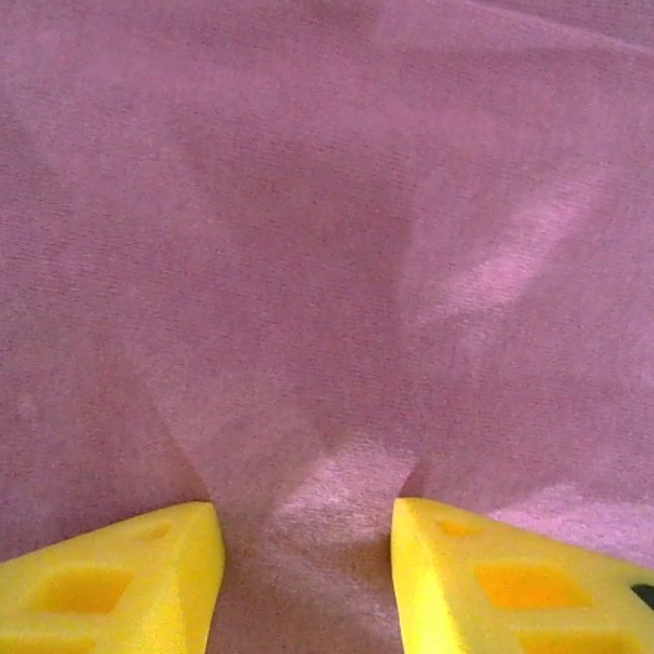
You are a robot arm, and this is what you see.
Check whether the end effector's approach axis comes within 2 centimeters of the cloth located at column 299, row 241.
no
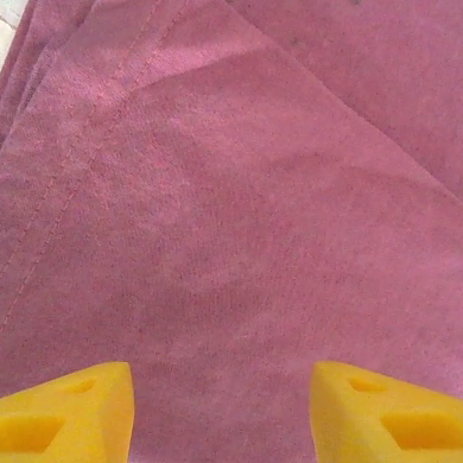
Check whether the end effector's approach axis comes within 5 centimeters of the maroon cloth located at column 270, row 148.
yes
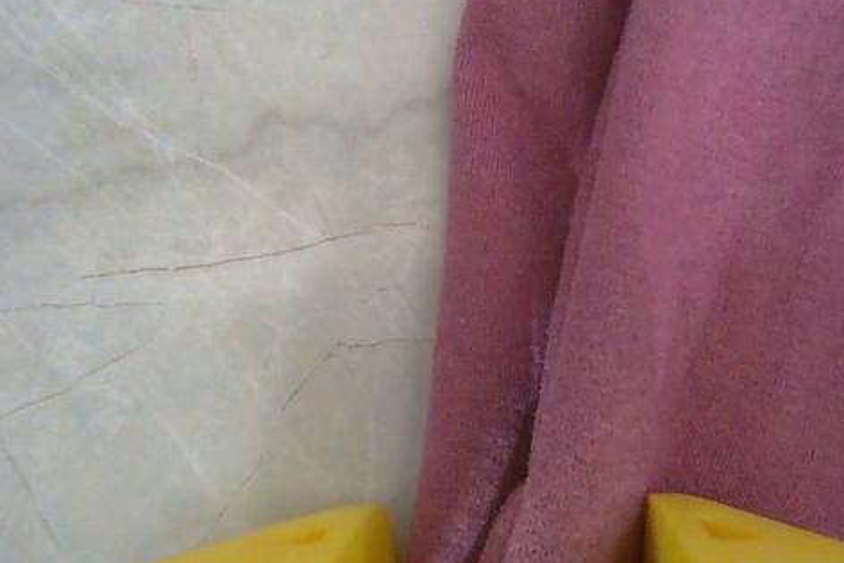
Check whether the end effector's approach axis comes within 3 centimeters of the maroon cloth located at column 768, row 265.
no
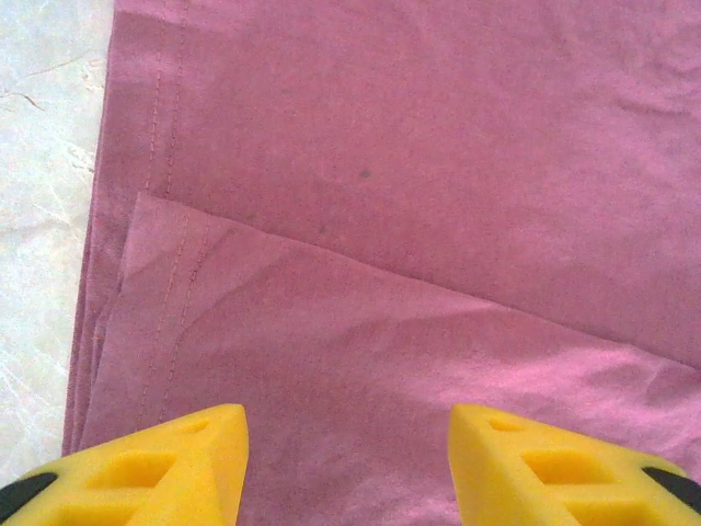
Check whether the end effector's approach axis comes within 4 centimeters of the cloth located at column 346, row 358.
yes
